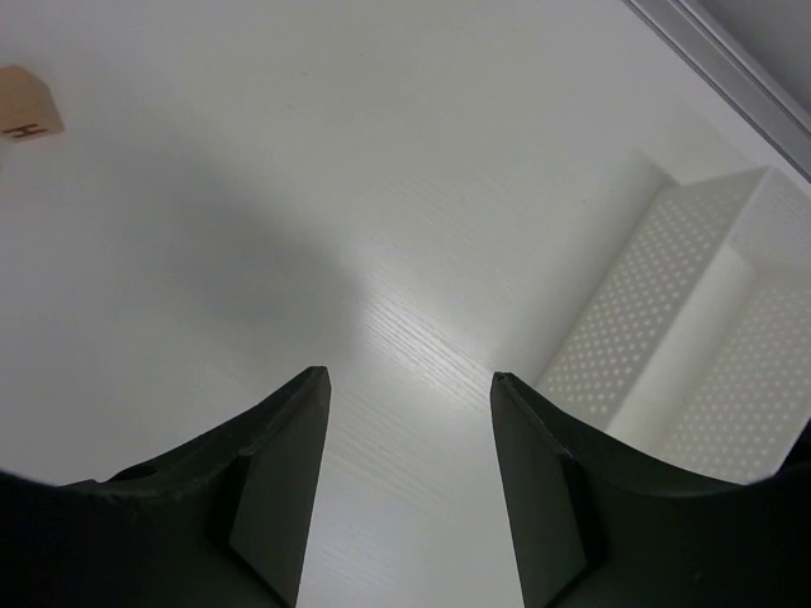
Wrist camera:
Sliding the white perforated box located at (682, 360) straight sideways out of the frame, which way is the shorter trip, left or right? right
Would the tan cube located at (29, 114) have to move rightward in the picture to reach its centre? yes
If someone blew on the tan cube located at (29, 114) from the side facing away from the middle of the photo, which way would it drift in the image, left or right? right
If the camera rolled a full turn around its lens axis, which side of the image would the white perforated box located at (682, 360) be on, right or left? right
